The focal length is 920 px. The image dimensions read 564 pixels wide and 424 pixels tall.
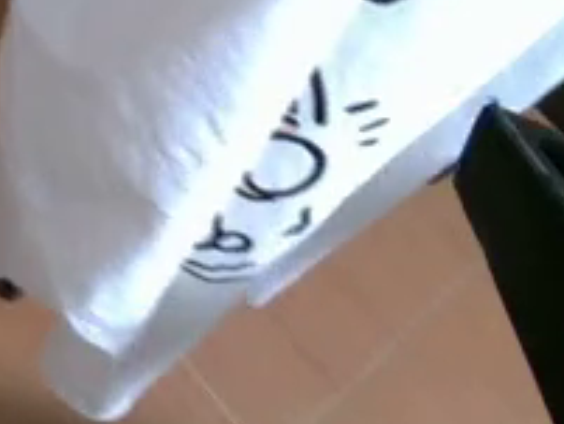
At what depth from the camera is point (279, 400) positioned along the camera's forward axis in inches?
51.28

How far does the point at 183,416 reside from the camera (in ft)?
4.05

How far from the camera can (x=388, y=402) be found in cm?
137.5

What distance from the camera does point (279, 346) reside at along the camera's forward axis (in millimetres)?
1334
